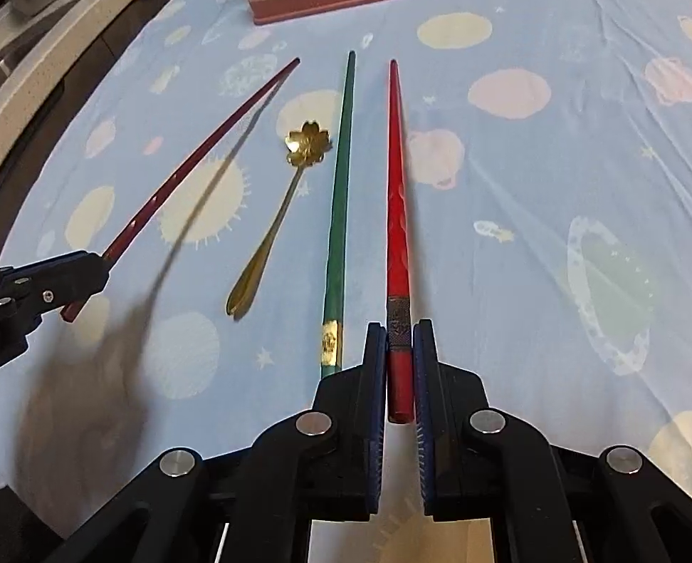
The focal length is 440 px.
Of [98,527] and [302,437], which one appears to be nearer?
[98,527]

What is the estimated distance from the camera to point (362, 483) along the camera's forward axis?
66mm

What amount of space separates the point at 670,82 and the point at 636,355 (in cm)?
17.8

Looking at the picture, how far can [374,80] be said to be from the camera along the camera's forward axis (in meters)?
0.26

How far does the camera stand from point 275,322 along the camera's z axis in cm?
20.4

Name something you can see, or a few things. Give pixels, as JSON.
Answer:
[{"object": "bright red chopstick", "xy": [397, 184]}]

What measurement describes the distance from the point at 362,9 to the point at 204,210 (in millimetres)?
214

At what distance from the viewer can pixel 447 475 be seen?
0.07 metres

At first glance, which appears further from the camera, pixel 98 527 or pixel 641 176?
pixel 641 176

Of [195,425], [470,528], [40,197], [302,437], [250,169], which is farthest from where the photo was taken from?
[40,197]

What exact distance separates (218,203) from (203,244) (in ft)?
0.09

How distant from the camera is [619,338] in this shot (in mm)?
151

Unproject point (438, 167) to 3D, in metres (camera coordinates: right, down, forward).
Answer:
(0.047, -0.058, 0.216)

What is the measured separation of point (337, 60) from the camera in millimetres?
285

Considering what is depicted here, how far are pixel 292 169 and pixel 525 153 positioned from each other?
0.423 feet

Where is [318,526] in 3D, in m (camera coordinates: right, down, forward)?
(-0.013, 0.096, 0.155)

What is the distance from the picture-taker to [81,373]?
0.23 m

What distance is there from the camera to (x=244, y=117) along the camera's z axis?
0.28 metres
